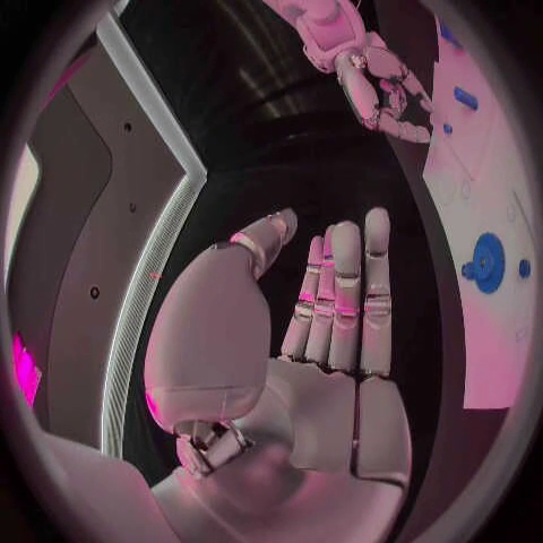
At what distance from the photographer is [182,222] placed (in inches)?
50.11

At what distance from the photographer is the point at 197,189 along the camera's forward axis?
1.379 m

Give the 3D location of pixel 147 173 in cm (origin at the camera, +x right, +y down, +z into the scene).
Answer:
(-114.1, -71.0, 99.9)

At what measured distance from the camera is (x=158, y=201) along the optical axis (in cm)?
112.9

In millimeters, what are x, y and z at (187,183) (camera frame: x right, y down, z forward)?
(-862, -701, 1298)

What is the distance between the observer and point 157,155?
1.048 metres

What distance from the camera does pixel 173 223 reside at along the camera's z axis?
120.7cm

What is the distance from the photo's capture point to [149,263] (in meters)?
1.059

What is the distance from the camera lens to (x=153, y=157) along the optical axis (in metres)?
1.016

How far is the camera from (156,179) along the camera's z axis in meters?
1.080

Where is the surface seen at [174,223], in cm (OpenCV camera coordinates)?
(-90.8, -35.1, 121.4)

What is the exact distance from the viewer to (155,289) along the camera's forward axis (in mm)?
1096
